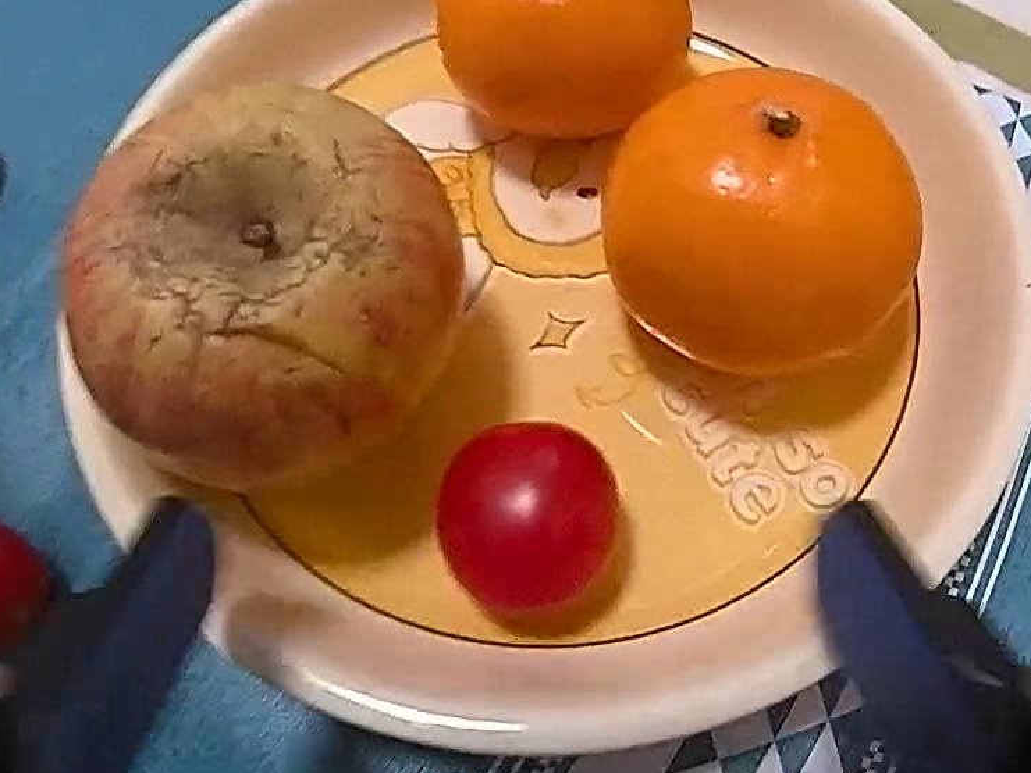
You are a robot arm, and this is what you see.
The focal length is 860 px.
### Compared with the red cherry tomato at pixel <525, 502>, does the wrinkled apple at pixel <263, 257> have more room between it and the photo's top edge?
No.

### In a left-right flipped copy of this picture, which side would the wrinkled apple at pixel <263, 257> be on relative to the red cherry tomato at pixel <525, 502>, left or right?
Right.

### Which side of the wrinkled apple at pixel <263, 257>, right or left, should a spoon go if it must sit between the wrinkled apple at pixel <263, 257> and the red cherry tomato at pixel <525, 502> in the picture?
Right.

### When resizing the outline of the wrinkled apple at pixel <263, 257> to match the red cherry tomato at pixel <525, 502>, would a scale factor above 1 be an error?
Yes.

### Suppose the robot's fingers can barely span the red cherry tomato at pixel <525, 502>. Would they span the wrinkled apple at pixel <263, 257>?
No.

